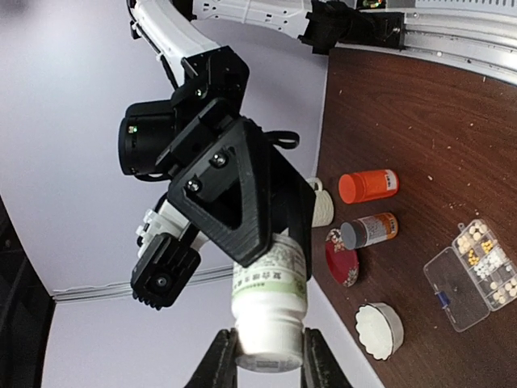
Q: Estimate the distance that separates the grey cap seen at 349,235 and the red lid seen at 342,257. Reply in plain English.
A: About 24.2 centimeters, straight-line.
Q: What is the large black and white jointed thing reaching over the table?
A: It is a robot arm.
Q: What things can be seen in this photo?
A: Robot arm, bottles, mug, bowl, red dish, compartment box, metal rails
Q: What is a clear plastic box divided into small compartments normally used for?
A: It is used for storing and sorting small items separately.
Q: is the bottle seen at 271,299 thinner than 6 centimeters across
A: yes
